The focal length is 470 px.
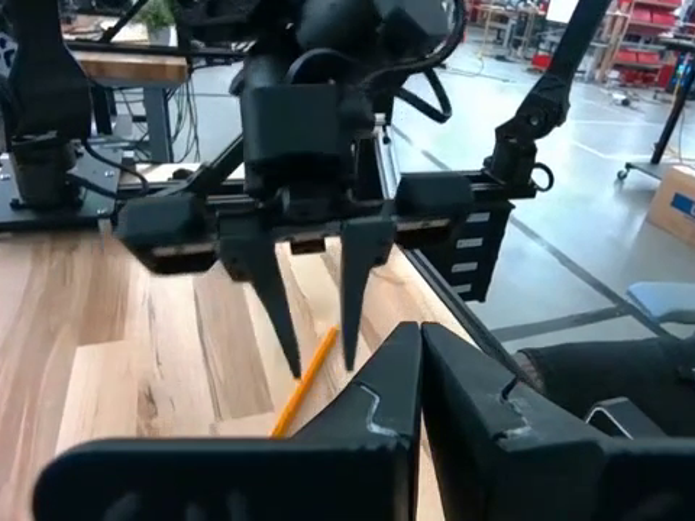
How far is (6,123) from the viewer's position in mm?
480

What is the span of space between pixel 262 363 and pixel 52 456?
143 millimetres

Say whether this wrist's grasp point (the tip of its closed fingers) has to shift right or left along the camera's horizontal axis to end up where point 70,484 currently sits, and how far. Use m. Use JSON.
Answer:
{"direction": "left", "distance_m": 0.040}

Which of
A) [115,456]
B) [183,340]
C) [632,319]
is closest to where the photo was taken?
[115,456]

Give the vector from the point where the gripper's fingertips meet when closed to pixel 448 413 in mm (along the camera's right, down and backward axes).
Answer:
(-2, 6, 30)

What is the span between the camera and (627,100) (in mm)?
5216

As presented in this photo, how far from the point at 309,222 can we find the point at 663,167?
410.9 centimetres

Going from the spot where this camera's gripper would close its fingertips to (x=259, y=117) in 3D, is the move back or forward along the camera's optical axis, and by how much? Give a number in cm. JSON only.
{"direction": "forward", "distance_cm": 10.0}

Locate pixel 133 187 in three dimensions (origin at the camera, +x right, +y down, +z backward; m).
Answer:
(-0.250, -0.086, -0.573)

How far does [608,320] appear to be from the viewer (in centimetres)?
194.4

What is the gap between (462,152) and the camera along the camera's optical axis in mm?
3276

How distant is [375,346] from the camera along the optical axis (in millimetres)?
403

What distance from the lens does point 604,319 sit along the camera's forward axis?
76.85 inches

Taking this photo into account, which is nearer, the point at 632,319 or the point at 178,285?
the point at 178,285

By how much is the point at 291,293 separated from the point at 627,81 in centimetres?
648.9

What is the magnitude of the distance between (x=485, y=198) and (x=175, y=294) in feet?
1.503

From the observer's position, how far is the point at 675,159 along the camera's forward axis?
3503 mm

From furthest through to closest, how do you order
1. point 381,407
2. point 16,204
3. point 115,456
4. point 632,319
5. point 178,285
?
point 632,319, point 16,204, point 178,285, point 381,407, point 115,456

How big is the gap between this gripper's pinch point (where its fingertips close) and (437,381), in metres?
0.025

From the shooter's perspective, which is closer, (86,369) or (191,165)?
(86,369)

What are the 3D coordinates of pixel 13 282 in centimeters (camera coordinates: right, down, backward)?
(-30.0, 2.0, -44.5)

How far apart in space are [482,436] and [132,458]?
4.3 cm

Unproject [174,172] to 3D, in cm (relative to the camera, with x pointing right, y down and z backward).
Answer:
(-22.0, -11.2, -61.9)

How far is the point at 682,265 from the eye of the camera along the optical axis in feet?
7.987

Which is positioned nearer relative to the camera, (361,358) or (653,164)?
(361,358)

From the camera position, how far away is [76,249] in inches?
19.69

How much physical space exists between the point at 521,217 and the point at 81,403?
2.779 metres
